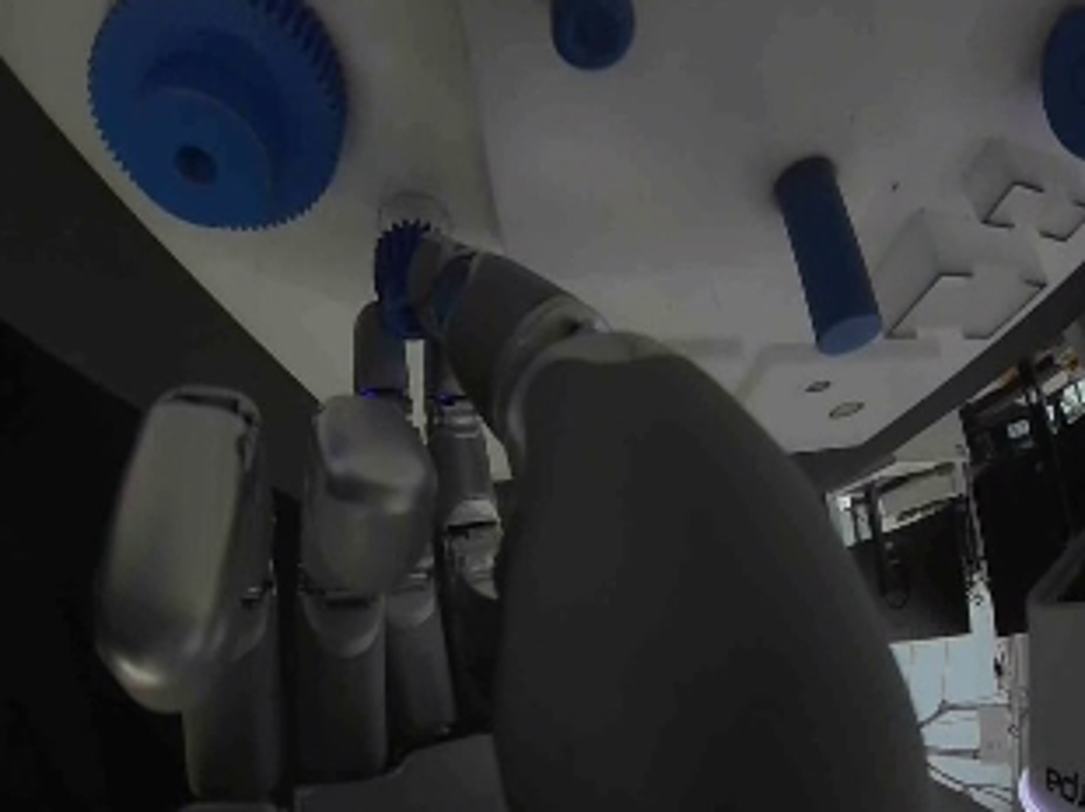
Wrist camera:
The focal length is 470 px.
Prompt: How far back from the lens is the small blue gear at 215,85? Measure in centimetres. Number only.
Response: 6.7

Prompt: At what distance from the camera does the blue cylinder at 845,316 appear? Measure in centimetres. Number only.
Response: 8.9

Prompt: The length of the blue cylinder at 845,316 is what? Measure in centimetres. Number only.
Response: 3.9

